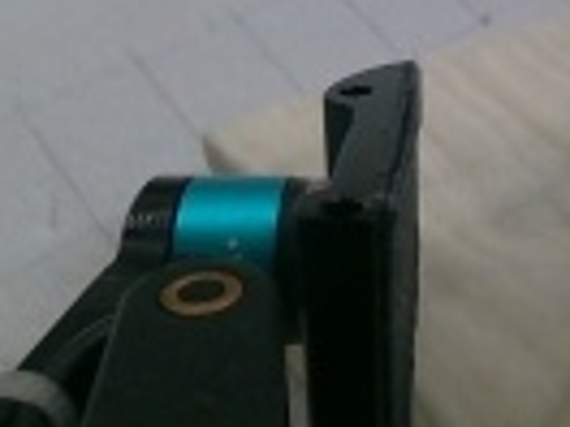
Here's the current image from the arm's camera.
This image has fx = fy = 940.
Q: Please report the distance between the lens and the point at (528, 88). [inches]
A: 6.3 inches
Q: Guess how far the point at (36, 109) is from the lens. [inches]
A: 6.1 inches
Q: Tell me the distance between the camera and the point at (343, 355). [inches]
A: 3.0 inches
Q: Depth of the point at (541, 32) from the viewer? [inches]
A: 6.7 inches
Q: depth from camera for the point at (382, 373)
[inches]
A: 3.0 inches
Q: What distance is the point at (161, 53) from the camera at? [inches]
A: 6.4 inches
Q: How far back from the lens is the point at (161, 308)? [inches]
A: 2.8 inches
